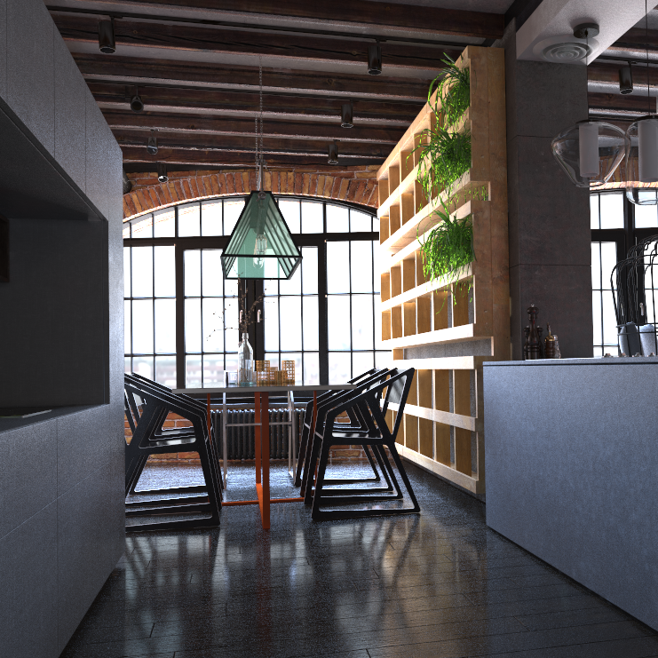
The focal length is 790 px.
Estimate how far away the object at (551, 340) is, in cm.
396.4
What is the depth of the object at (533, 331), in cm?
393.1
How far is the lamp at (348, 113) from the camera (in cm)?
555.8
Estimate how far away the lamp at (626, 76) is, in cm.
494.5
